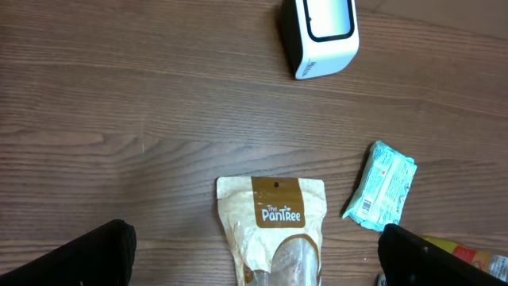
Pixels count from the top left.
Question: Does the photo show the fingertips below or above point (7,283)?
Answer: Above.

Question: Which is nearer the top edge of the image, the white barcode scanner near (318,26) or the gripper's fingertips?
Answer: The white barcode scanner near (318,26).

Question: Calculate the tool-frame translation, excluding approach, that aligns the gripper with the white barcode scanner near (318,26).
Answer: Right by 82 millimeters / up by 62 millimeters.

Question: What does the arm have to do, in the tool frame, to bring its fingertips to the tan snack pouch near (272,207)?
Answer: Right by 22 millimeters / down by 137 millimeters / forward by 178 millimeters.

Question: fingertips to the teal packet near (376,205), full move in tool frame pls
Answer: Right by 171 millimeters / down by 163 millimeters / forward by 214 millimeters.

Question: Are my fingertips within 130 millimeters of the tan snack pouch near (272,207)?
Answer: No.

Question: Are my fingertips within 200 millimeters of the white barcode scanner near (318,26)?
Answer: No.

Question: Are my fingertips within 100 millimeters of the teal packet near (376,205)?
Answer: No.

